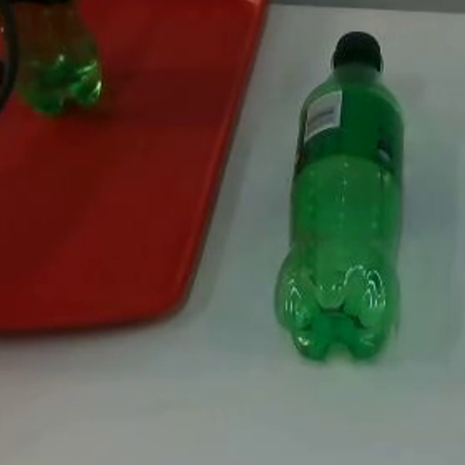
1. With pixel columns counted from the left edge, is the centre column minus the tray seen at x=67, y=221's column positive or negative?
positive
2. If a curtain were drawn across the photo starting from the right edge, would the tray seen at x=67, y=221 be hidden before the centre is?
no
